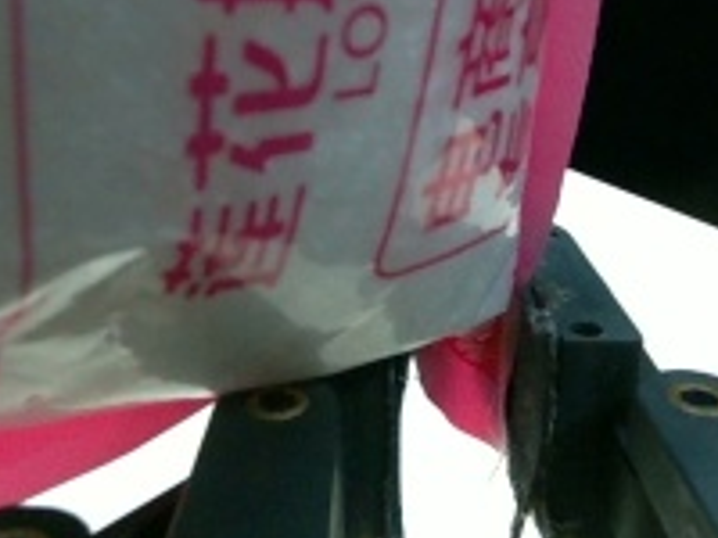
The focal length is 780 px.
Input: Which of these two is further from the camera: the surface at [263, 392], the glossy pink-and-white packet @ [156, 98]? Answer in a sentence.
Output: The surface at [263, 392] is the farther one.
Input: Which of these two is further from the camera: the surface at [590, 503], the surface at [335, 84]? Answer in a sentence.
Output: The surface at [590, 503] is the farther one.
Input: Which of these two is further from the camera: the surface at [357, 435], the surface at [98, 95]? Answer in a sentence.
Output: The surface at [357, 435] is the farther one.
Input: Is the surface at [529, 367] less than 10 centimetres away from where the picture was taken?
Output: Yes.
Input: how far the glossy pink-and-white packet @ [156, 98] from the surface at [98, 95]
Tell me briefly.
Output: Just about 0.3 centimetres.
